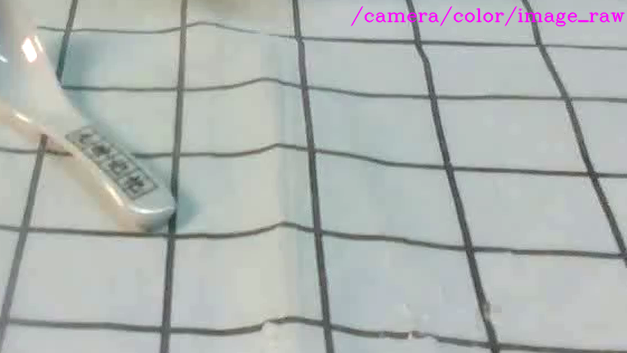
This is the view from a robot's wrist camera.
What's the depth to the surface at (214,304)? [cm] 31
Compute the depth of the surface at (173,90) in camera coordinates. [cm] 39
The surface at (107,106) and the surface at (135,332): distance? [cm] 11
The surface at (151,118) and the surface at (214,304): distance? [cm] 10
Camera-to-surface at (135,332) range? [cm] 30
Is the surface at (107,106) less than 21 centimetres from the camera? No.
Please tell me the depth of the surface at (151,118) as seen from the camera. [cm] 38
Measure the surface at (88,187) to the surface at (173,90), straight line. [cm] 6
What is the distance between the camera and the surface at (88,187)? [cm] 34
